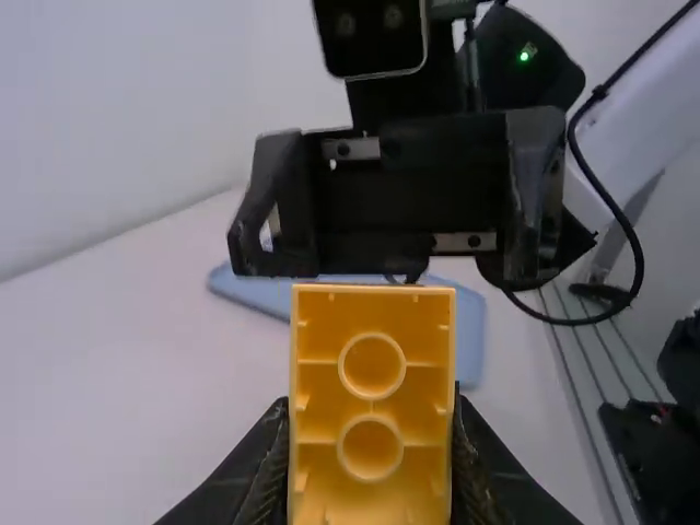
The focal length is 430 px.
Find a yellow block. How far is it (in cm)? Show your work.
Position in the image: (373, 347)
Opposite edges: (289, 404), (451, 407)
Span in pixels = √((451 − 289)² + (407 − 404)²) = 162 px
Actual span ≈ 3.2 cm
Depth = focal length × actual span ÷ span in pixels = 430 × 3.2 ÷ 162 = 8.5 cm
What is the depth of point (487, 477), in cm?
6.1
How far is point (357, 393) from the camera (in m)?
0.082
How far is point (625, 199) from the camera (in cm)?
25.8
